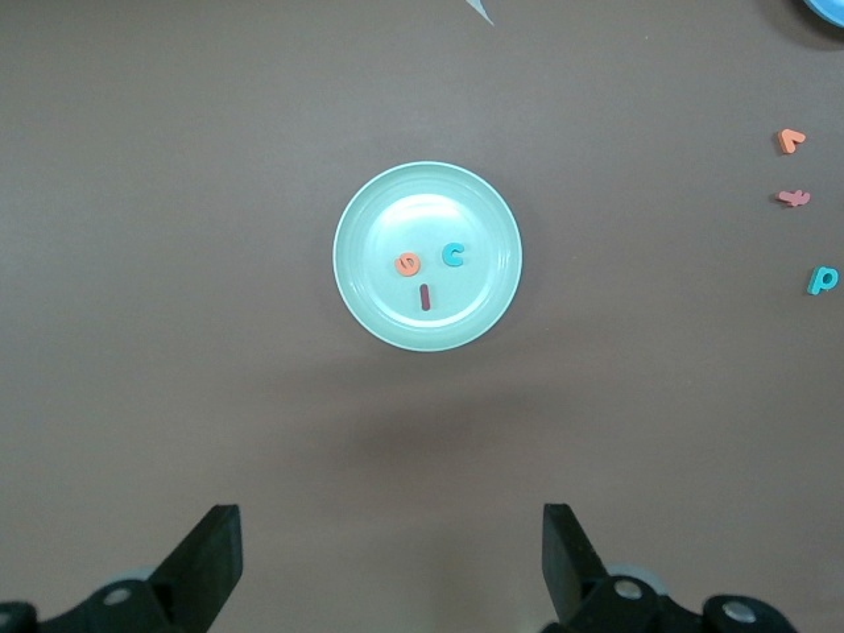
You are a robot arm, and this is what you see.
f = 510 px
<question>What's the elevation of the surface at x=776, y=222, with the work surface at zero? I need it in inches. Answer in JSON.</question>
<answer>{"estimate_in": 0.0}</answer>
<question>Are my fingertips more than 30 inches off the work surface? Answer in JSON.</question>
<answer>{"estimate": false}</answer>
